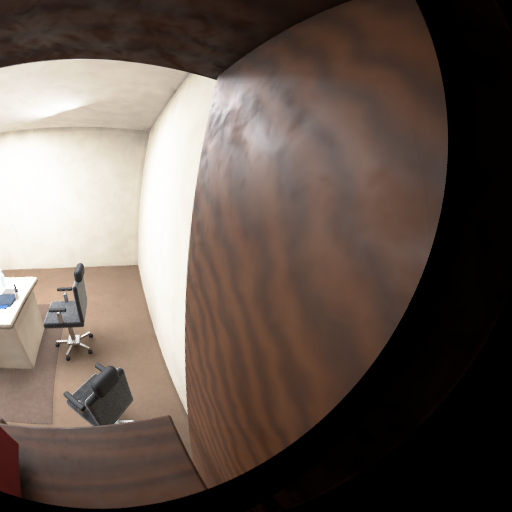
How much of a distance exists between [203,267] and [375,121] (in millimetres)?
196

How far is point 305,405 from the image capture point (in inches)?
4.15

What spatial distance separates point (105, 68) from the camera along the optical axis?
1050 millimetres

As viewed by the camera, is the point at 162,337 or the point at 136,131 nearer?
the point at 162,337

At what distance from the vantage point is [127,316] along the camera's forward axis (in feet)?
9.328

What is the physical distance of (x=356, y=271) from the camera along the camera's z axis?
83 mm

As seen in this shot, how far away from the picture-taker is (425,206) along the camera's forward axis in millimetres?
58

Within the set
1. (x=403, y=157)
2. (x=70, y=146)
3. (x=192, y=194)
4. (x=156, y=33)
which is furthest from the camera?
(x=70, y=146)

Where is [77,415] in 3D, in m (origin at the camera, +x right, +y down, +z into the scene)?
(-1.675, 1.497, 1.173)

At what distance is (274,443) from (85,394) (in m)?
1.907

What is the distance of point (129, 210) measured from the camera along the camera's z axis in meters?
4.094

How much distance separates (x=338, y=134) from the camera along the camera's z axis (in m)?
0.085

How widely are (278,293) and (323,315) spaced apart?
1.32 inches

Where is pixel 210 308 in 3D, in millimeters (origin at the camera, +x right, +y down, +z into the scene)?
(-45, 52, 211)

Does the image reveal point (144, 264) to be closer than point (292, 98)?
No

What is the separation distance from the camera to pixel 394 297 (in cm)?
6.9

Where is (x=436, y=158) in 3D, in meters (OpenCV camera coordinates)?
(0.062, -0.033, 0.052)

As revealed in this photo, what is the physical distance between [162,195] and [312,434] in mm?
2098

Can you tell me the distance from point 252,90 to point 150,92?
256.6 cm

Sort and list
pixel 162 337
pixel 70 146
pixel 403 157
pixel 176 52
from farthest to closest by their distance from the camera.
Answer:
pixel 70 146 > pixel 162 337 > pixel 176 52 > pixel 403 157

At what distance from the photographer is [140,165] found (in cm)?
388.6

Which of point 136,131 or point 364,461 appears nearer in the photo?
point 364,461

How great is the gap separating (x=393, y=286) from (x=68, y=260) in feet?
17.867
